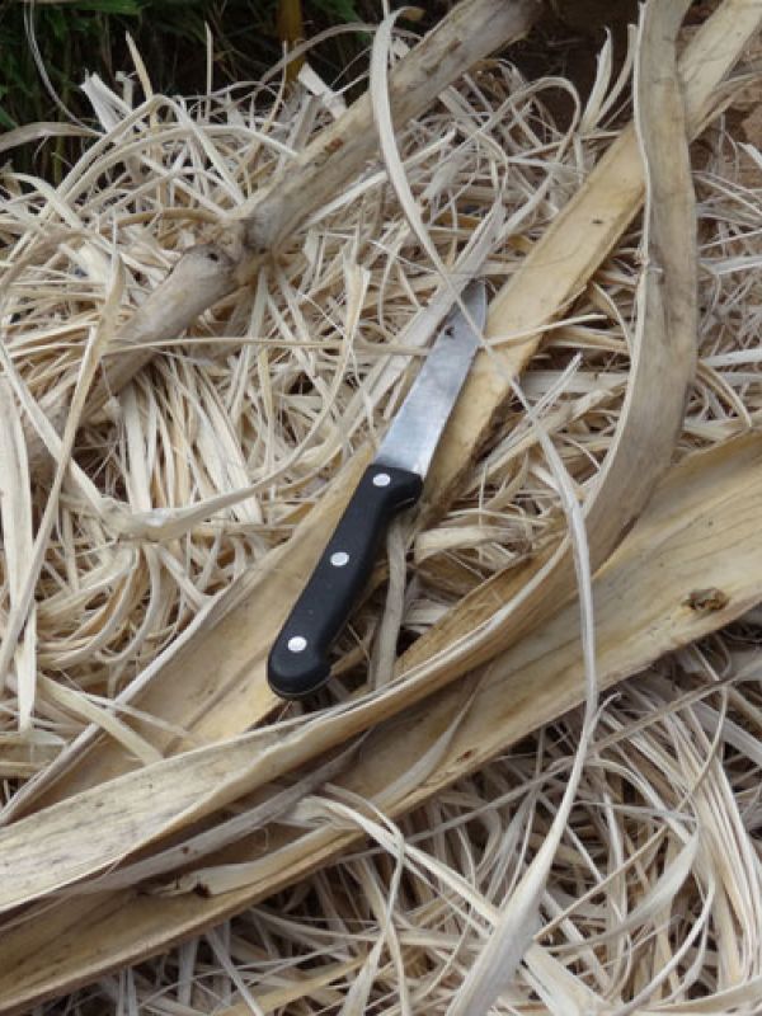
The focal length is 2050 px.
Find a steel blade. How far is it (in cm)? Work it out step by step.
Pixel: (436, 389)
Edges: (400, 467), (481, 282)
Apparent span = √((481 − 400)² + (467 − 282)²) = 202 px
Actual span ≈ 9.2 cm
Distance from the camera = focal length × actual span / apparent span = 2050 × 9.2 / 202 = 93.4 cm
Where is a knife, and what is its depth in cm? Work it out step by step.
Pixel: (377, 506)
Edges: (282, 696), (484, 288)
Apparent span = √((484 − 282)² + (696 − 288)²) = 455 px
Actual span ≈ 19.5 cm
Distance from the camera = focal length × actual span / apparent span = 2050 × 19.5 / 455 = 87.9 cm
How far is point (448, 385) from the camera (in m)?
0.94
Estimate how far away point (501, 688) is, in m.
0.87
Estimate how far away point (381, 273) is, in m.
1.04
